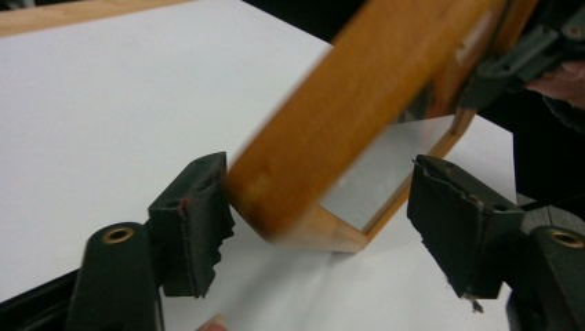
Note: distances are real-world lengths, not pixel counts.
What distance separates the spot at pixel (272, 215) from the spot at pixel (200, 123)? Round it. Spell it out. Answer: Twenty centimetres.
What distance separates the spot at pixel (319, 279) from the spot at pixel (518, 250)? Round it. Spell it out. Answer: Fourteen centimetres.
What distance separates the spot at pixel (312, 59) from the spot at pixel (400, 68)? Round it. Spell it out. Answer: Thirty-six centimetres.
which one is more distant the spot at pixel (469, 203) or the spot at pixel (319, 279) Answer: The spot at pixel (319, 279).
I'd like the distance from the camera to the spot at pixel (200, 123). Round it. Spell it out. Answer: Twenty-seven centimetres.
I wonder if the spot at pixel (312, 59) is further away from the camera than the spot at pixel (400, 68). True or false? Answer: True.
